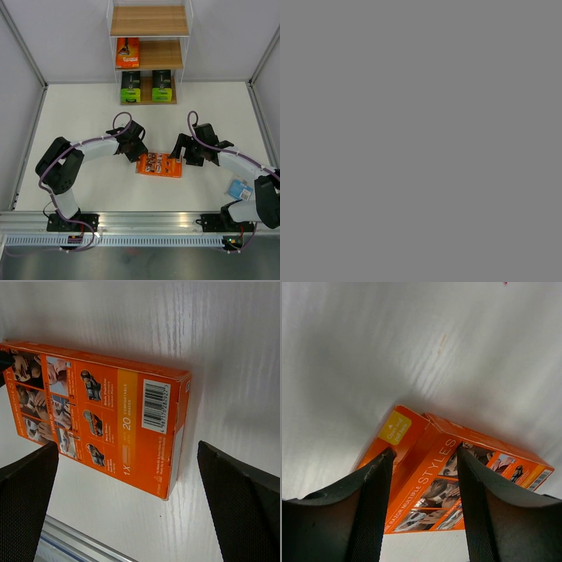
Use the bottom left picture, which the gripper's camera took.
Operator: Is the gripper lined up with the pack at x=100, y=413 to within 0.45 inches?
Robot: no
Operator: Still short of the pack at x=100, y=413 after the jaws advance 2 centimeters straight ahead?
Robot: yes
